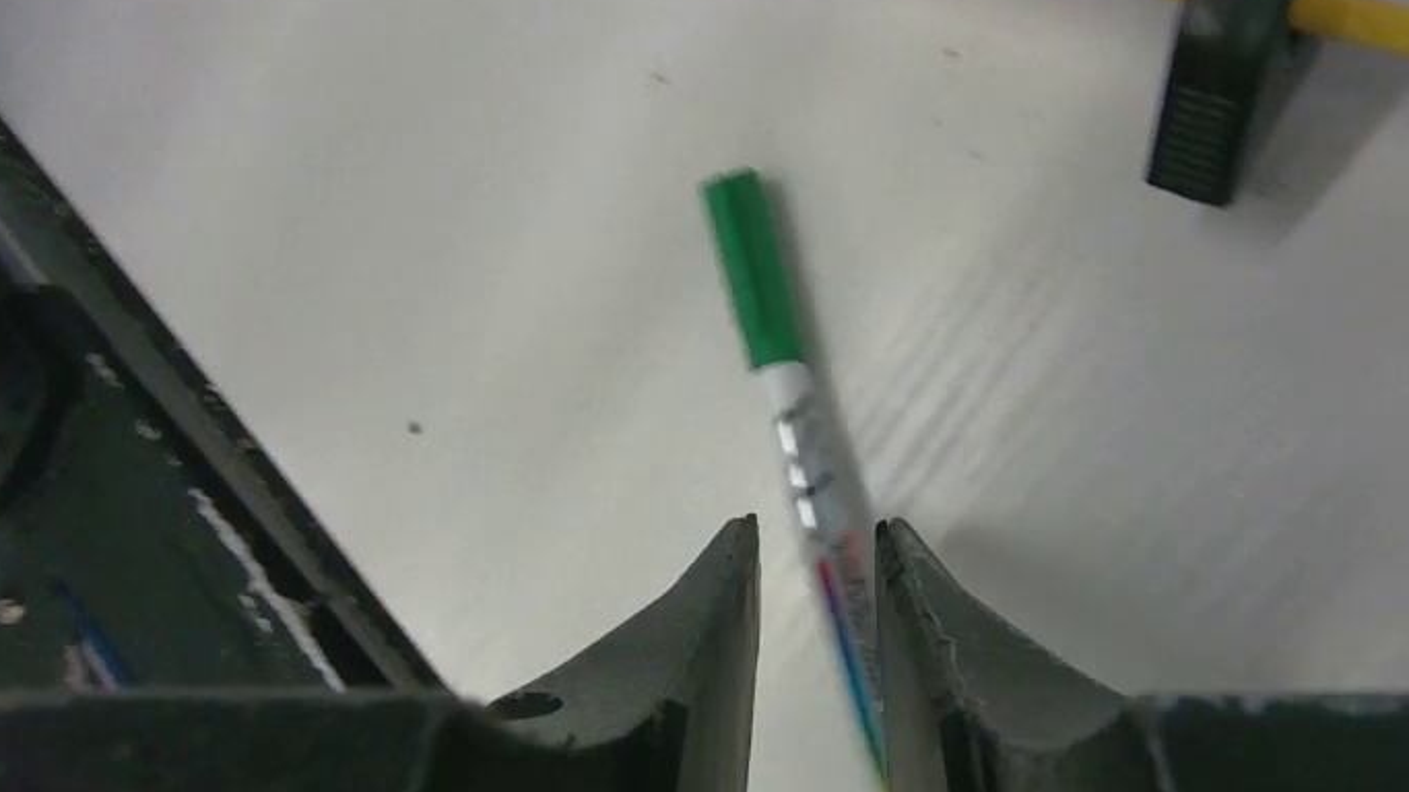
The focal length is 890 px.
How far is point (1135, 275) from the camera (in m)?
0.151
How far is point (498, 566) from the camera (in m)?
0.205
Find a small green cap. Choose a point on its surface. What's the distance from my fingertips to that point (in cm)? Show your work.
Where the fingertips would meet: pixel (818, 535), depth ≈ 15.0 cm
Small green cap: pixel (737, 205), depth ≈ 17.5 cm
Ahead = object depth - fingertip depth = 17.5 - 15.0 = 2.5 cm
Right of the fingertips ≈ -1.6 cm
Down from the fingertips ≈ -6.2 cm
Straight-line distance = √(ahead² + right² + down²) = √(2.5² + (-1.6)² + (-6.2)²) = 6.9 cm
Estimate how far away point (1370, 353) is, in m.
0.136
